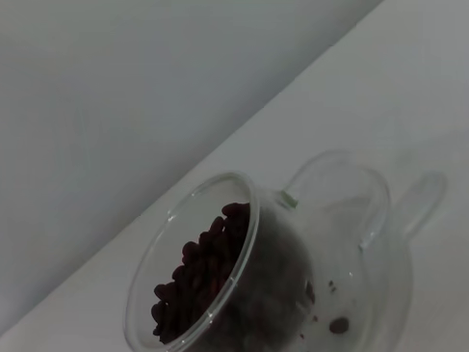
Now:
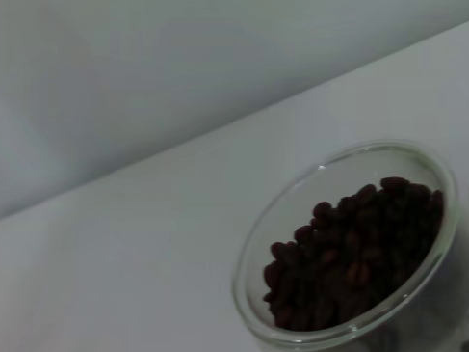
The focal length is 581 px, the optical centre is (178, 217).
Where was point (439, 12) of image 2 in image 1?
[272, 80]
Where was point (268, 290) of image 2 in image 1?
[156, 325]
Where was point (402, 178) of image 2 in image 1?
[235, 203]
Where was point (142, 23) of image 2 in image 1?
[37, 154]
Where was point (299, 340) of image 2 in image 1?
[171, 349]
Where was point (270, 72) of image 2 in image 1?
[159, 166]
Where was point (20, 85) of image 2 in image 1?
out of view
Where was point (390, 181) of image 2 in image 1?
[228, 208]
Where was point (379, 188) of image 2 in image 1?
[224, 217]
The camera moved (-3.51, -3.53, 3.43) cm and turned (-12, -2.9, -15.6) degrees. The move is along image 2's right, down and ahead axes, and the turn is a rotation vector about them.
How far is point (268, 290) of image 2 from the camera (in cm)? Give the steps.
Same point in image 1: (156, 325)
Lens distortion: small
Corrected for the turn = (156, 325) rotated by (12, 2.9, 15.6) degrees = (174, 198)
Disparity in x = 174 - 268 = -94 px
Pixels from centre = 174 - 178 = -4 px
Depth = (focal length * move right - pixels from centre * move ahead) / disparity = (581 * (-3.51) - (-4) * 3.43) / (-94) = (-2039.31 - (-13.72)) / (-94) = -2025.59 / (-94) = 21.5 cm
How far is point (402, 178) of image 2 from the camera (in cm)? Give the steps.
Same point in image 1: (235, 203)
Lens distortion: small
Corrected for the turn = (235, 203) rotated by (12, 2.9, 15.6) degrees = (285, 101)
Disparity in x = 285 - 402 = -117 px
Pixels from centre = 285 - 178 = 107 px
Depth = (focal length * move right - pixels from centre * move ahead) / disparity = (581 * (-3.51) - 107 * 3.43) / (-117) = (-2039.31 - 367.01) / (-117) = -2406.32 / (-117) = 20.6 cm
